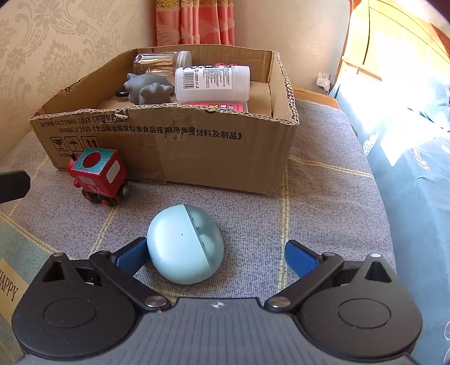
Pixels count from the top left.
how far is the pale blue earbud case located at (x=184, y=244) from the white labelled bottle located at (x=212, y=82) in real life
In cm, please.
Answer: The distance is about 17.0cm.
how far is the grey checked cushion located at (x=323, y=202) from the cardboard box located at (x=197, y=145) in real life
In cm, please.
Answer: The distance is about 12.5cm.
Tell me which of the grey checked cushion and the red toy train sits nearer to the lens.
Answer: Going with the red toy train.
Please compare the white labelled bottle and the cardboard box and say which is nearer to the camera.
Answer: The cardboard box is in front.
